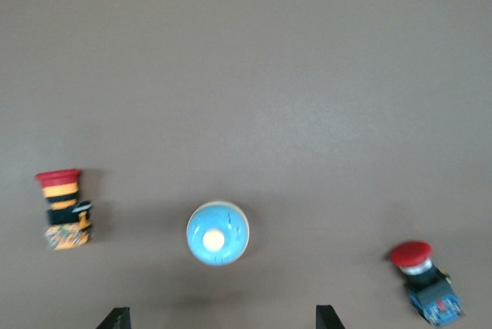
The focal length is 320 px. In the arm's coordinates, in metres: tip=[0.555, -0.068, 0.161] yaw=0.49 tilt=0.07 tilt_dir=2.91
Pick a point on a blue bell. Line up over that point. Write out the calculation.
Blue bell: pixel (217, 234)
Going straight down, the gripper lands at: (238, 249)
Gap right in the image ≈ -0.020 m
Gap up in the image ≈ 0.016 m
Image right, in the arm's axes = (cos(yaw), sin(yaw)) = (cos(0.49), sin(0.49)) = (0.882, 0.471)
Image up, in the arm's axes = (-sin(yaw), cos(yaw)) = (-0.471, 0.882)
Move = gap right × image right + gap up × image up = -0.020 × (0.882, 0.471) + 0.016 × (-0.471, 0.882) = (-0.025, 0.005) m
New position = tip + move = (0.555, -0.068) + (-0.025, 0.005) = (0.530, -0.063) m
Distance to move = √((-0.025)² + 0.005²) = 0.025 m
Lined up to begin with (within 0.02 m)? 0.025 ≥ 0.02, so no
